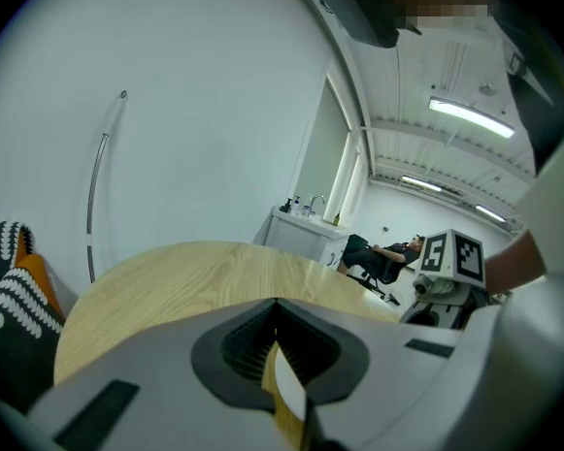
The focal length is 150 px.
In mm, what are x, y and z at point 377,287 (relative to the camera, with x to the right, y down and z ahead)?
(1329, 856, 1748)

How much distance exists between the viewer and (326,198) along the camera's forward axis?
2433mm

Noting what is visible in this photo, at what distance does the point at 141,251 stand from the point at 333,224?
5.673 ft

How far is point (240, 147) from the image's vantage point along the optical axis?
2.397ft

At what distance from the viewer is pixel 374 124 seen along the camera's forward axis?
229.5 centimetres

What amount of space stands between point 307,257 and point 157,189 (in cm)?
90.5

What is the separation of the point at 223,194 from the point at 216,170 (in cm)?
13.7

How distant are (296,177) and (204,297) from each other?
1.207 metres

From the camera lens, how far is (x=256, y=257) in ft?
1.340

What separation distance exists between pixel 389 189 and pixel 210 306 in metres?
5.885

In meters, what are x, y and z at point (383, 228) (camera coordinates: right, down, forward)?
(3.534, 0.086, 4.526)

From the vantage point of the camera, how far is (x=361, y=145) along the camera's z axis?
2936 mm

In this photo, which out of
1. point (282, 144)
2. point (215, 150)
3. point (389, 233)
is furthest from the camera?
point (389, 233)

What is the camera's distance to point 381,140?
2.869 m

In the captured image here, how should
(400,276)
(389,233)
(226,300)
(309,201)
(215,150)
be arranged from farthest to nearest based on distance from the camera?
(389,233) > (400,276) > (309,201) > (215,150) > (226,300)

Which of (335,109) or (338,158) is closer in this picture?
(335,109)

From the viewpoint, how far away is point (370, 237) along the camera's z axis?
4.788 metres

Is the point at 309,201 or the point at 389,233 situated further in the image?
the point at 389,233

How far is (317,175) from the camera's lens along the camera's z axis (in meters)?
1.842

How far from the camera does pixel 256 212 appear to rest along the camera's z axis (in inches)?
39.56

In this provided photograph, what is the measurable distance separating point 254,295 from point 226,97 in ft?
2.771

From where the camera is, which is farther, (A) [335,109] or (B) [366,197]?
(B) [366,197]

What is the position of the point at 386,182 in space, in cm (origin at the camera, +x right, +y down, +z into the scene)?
(368.6, -151.4, 446.4)
